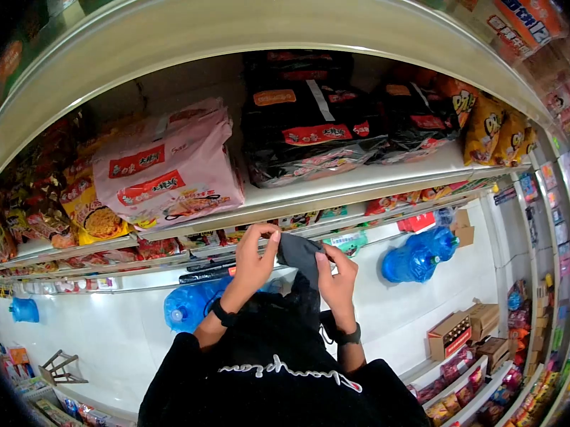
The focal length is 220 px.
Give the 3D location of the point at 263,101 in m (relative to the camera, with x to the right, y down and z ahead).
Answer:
(-0.030, -0.151, 0.264)

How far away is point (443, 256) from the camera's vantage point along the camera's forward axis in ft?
3.34

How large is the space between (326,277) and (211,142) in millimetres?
275

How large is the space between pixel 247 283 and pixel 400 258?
1.10m

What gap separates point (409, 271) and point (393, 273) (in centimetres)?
11.9

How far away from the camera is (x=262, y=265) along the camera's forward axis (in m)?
0.36

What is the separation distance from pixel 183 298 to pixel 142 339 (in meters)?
0.67

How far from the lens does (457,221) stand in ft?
3.99

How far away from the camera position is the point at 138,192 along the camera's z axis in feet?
0.71

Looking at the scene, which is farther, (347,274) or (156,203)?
(347,274)

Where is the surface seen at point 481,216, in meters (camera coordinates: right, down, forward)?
(1.618, 0.031, 1.250)

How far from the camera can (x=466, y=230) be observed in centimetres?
119.3

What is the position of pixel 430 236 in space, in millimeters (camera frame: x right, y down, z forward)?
(857, 140, 1075)

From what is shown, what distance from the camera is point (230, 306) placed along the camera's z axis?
0.35 metres

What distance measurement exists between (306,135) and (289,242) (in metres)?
0.18

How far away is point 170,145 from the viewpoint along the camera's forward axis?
0.782 ft

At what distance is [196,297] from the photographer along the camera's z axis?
0.90 m

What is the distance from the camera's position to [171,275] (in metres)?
1.09

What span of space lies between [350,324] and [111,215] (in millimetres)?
470
